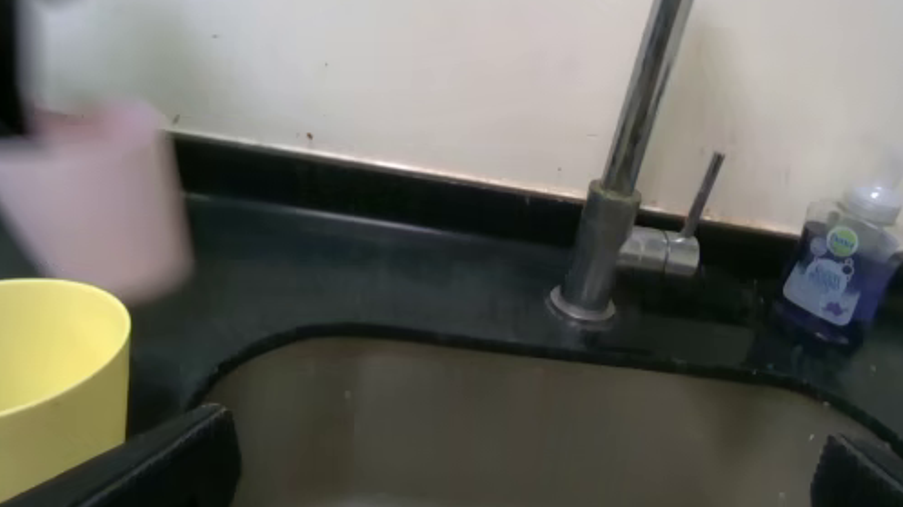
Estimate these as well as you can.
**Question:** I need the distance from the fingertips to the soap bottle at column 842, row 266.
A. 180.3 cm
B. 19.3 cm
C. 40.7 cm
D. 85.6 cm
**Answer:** C

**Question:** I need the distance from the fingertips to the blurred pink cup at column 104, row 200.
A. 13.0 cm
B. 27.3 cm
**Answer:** B

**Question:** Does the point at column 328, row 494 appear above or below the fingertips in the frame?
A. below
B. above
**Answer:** A

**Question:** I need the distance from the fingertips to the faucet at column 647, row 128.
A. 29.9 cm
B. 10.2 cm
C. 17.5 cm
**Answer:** A

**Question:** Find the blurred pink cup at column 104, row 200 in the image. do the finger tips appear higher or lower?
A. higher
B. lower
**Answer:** B

